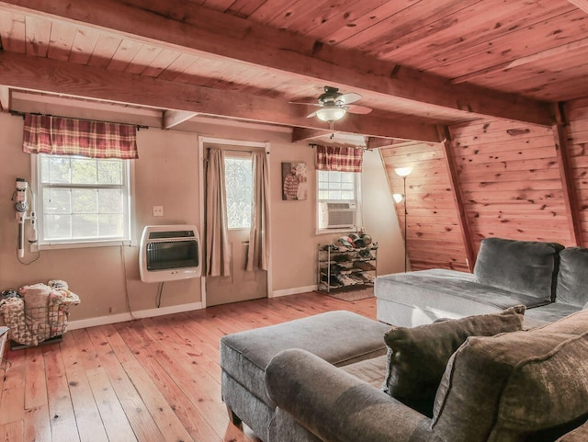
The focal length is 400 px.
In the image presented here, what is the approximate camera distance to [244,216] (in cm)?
539

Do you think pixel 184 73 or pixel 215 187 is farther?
pixel 215 187

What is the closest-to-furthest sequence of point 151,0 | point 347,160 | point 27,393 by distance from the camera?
1. point 151,0
2. point 27,393
3. point 347,160

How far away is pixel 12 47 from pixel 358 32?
88.9 inches

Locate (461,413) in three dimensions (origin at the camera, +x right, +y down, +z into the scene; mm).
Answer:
(425, 487, 1024)

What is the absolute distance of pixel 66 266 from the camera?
13.7 ft

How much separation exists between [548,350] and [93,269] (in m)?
4.30

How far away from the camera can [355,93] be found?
3061 mm

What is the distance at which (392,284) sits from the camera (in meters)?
4.12

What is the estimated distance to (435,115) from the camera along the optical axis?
4.71m

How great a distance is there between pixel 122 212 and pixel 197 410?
2.64m

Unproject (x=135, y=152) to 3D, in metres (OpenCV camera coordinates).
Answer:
(-1.72, -0.75, 4.39)

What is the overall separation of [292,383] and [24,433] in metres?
1.83

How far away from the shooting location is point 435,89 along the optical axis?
334cm

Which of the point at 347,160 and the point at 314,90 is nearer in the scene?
the point at 314,90

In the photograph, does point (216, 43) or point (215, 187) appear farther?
point (215, 187)

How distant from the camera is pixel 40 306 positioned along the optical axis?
12.0 ft

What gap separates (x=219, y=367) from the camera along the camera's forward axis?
3.27 metres

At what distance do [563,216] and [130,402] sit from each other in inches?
189

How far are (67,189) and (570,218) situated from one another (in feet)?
17.8

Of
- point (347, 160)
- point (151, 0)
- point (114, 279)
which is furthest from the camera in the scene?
point (347, 160)

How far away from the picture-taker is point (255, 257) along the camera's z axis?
5434 mm

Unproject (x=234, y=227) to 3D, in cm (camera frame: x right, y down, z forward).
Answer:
(-78, 8, 531)
